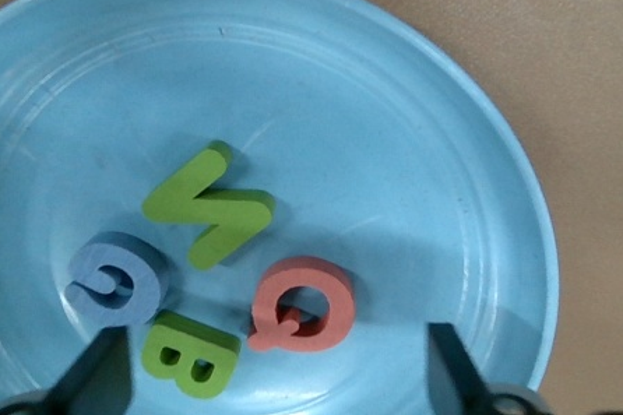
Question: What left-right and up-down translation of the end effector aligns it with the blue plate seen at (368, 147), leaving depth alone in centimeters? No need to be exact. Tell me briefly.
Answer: 3 centimetres to the right and 6 centimetres up.

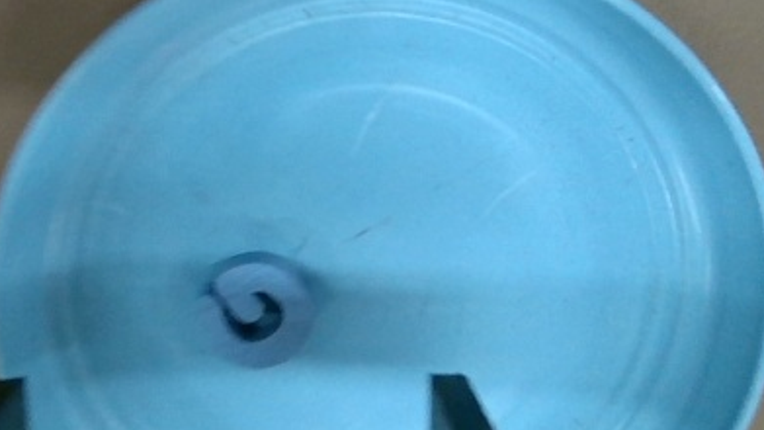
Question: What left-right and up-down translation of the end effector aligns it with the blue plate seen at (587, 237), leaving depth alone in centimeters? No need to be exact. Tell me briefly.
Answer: 9 centimetres to the right and 2 centimetres up.

